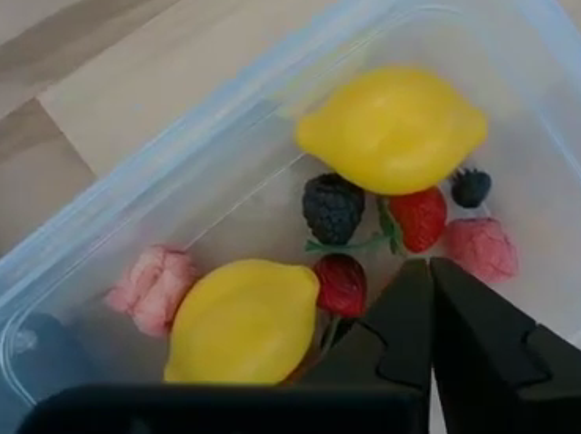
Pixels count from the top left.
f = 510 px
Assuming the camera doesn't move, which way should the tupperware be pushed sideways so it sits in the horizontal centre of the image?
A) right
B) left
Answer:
B
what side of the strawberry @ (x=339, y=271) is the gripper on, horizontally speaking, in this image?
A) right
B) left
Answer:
A
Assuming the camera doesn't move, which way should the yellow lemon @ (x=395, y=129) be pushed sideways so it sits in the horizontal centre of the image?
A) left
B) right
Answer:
A
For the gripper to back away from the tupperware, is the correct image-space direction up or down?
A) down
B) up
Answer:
A
